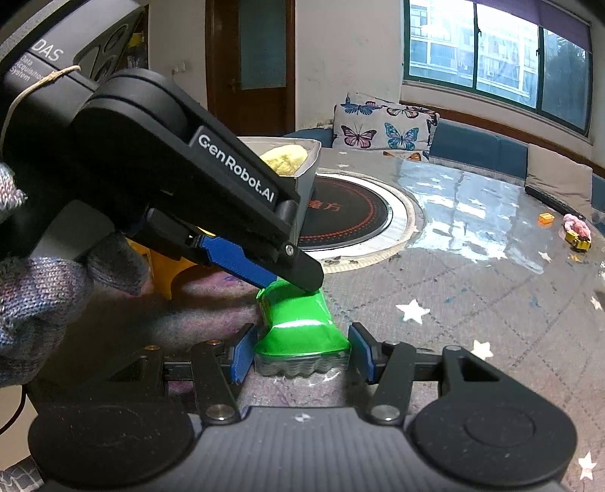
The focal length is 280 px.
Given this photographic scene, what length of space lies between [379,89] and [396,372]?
212.1 centimetres

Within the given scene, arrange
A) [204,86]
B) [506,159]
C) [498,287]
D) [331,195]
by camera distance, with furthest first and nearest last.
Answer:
[204,86] > [506,159] > [331,195] > [498,287]

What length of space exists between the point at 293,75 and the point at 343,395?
224.3 cm

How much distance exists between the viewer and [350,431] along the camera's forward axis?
0.051m

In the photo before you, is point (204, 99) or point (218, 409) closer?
point (218, 409)

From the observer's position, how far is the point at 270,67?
2036 mm

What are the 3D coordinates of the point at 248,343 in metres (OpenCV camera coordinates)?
(-0.023, 0.036, 0.118)

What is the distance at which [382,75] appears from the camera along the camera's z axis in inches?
63.99

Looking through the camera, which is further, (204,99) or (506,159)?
(204,99)

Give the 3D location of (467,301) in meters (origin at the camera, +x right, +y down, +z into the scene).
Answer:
(0.132, 0.032, 0.195)

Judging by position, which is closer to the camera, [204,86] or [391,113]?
[391,113]

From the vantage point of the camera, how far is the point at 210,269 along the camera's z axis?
23.2cm

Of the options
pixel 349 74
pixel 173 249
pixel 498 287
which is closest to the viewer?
pixel 173 249

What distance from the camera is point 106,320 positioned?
175mm

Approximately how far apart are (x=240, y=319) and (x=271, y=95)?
2.439m

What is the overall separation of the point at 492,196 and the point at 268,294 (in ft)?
1.537

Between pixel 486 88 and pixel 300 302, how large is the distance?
2837 millimetres

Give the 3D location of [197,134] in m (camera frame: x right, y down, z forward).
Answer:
(-0.030, -0.037, 0.071)

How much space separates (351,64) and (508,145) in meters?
1.235

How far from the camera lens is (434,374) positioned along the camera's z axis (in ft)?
0.281

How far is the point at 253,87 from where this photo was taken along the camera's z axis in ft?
7.158

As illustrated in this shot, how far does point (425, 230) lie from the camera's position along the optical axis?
293 mm

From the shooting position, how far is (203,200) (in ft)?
0.299
